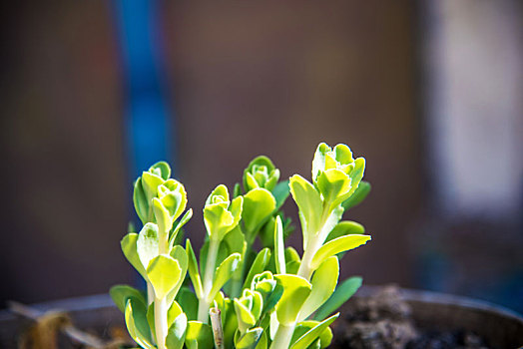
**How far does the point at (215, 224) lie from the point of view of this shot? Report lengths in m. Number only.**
0.286

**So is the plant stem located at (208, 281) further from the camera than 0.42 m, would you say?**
No.

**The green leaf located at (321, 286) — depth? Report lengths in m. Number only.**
0.286

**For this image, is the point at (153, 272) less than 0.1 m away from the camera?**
No.

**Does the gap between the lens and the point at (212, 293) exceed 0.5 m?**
No.

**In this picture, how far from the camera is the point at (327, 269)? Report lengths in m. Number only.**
0.285

